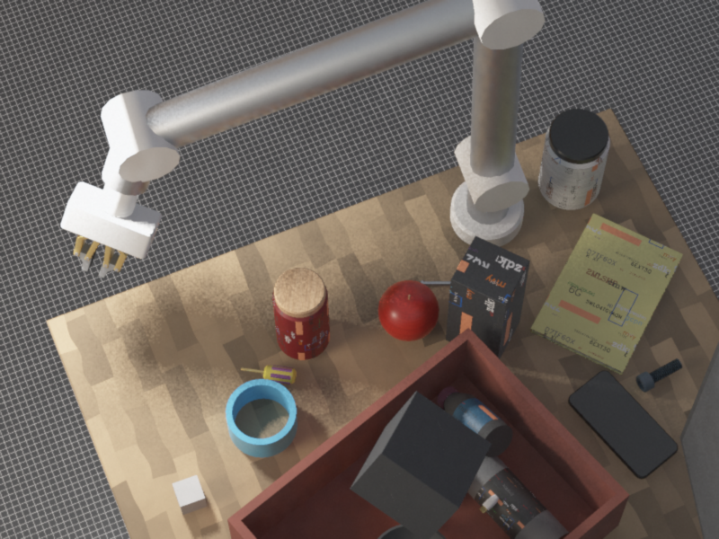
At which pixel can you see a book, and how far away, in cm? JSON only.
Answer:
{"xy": [607, 294], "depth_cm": 262.4}

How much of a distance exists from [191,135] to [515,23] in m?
0.417

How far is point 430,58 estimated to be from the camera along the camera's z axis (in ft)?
12.540

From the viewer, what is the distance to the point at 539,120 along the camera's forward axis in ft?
12.331

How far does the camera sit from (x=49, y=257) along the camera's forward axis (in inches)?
143.08

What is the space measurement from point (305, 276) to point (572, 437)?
1.315 feet

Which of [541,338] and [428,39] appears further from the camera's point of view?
[541,338]

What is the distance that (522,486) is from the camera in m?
2.459

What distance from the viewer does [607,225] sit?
267.0 cm

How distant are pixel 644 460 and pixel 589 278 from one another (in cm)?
27.1

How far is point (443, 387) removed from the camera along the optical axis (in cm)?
256.1

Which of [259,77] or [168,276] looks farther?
[168,276]

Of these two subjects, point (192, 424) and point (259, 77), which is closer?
point (259, 77)

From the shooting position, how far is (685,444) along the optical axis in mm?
2415

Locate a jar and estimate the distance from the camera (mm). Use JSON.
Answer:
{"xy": [301, 313], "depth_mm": 2461}

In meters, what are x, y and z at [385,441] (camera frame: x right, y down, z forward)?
(0.031, 0.209, 2.327)

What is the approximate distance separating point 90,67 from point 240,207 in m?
0.439

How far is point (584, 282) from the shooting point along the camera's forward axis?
263.2 centimetres

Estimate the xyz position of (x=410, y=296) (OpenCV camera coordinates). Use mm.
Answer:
(68, 36, 2552)
